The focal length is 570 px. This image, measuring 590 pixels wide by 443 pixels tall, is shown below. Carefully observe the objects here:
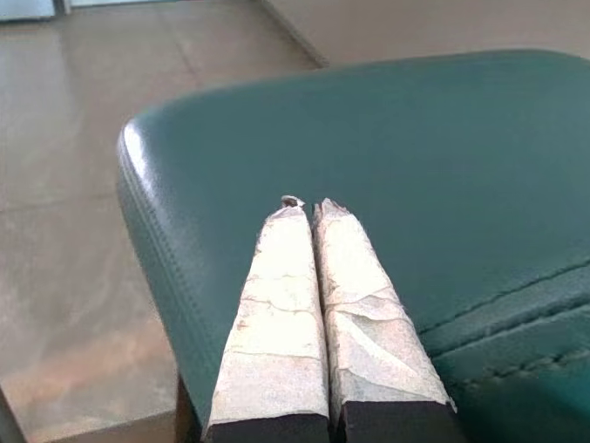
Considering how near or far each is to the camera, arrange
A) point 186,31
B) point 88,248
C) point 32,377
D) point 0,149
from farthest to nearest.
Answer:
point 186,31 → point 0,149 → point 88,248 → point 32,377

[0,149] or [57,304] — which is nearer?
[57,304]

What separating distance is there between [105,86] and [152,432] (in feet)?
4.001

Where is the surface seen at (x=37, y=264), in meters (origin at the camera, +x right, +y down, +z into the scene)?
(-0.528, 0.089, 1.126)

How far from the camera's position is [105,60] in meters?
1.896

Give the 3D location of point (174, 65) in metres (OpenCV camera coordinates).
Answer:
(-0.405, -0.517, 1.899)

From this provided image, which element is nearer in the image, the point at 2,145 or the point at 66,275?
the point at 66,275

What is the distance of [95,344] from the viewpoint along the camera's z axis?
987 mm

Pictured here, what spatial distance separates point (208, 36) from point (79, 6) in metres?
0.572

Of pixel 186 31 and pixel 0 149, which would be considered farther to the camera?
pixel 186 31

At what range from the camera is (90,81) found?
5.826 feet

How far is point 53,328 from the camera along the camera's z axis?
100.5 centimetres

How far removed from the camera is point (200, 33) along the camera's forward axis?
212.1 centimetres

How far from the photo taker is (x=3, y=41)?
6.415ft

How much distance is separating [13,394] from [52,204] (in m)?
0.517

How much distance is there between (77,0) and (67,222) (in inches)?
52.15

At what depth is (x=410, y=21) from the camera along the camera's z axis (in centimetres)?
121.4

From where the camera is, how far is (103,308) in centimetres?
105.5

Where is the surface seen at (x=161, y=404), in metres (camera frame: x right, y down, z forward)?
(-0.221, 0.301, 0.906)

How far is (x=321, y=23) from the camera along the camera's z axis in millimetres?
1602

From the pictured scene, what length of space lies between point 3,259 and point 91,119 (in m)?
0.587

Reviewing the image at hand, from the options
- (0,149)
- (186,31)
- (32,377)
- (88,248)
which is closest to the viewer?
(32,377)

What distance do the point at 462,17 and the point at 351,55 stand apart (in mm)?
443
